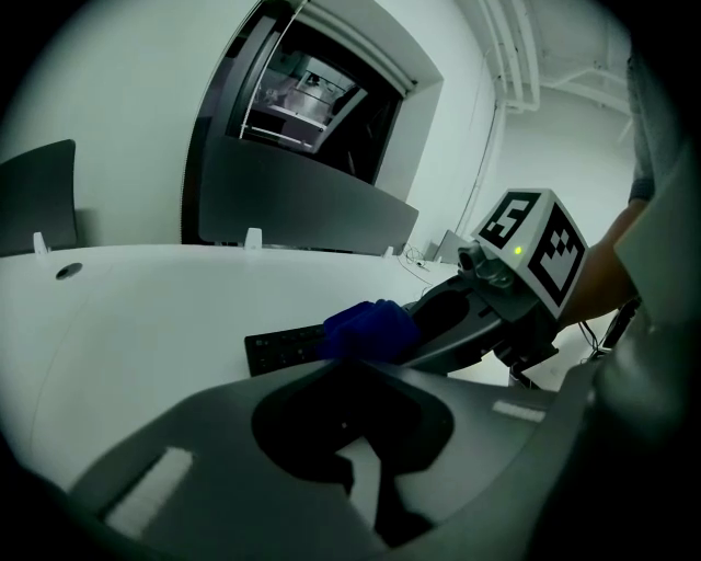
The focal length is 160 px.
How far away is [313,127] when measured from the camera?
117.9cm

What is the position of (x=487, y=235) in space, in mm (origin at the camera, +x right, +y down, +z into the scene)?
(126, -39, 121)

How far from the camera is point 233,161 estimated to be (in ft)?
0.884

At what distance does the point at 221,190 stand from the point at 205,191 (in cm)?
3.7

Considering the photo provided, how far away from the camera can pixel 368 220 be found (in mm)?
582

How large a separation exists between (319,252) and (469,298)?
0.470 metres

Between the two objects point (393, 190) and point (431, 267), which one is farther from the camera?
point (431, 267)

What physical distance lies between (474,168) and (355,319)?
1.846m

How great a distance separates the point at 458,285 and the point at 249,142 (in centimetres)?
45.9

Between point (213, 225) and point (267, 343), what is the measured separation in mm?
338

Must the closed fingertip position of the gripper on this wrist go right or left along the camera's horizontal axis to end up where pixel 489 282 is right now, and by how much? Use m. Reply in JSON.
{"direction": "right", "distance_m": 0.110}

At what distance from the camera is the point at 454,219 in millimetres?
1300

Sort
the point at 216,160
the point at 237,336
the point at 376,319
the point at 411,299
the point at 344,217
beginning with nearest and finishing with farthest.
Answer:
1. the point at 376,319
2. the point at 237,336
3. the point at 216,160
4. the point at 411,299
5. the point at 344,217

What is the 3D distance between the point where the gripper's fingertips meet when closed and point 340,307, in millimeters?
194

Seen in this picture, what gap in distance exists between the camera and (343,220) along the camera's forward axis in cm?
52.2

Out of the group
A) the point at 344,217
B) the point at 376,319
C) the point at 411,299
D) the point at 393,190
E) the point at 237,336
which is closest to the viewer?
the point at 376,319

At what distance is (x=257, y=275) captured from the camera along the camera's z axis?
0.308 metres

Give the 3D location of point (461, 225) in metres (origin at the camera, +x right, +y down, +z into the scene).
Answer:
(1.125, -0.531, 1.419)

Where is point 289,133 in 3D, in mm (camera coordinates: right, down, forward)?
(-504, -1252, 1108)

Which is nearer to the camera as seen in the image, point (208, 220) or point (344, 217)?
point (208, 220)

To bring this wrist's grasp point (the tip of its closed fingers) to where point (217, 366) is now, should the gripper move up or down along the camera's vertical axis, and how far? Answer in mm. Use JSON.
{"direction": "down", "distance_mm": 39}

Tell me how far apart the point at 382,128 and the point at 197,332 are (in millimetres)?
1180

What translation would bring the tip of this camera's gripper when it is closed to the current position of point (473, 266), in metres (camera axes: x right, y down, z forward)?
(0.108, -0.064, 0.022)

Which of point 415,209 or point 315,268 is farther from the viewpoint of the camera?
point 415,209

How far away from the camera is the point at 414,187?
0.746 meters

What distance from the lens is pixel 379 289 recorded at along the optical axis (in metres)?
0.426

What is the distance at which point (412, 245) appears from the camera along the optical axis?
101.9cm
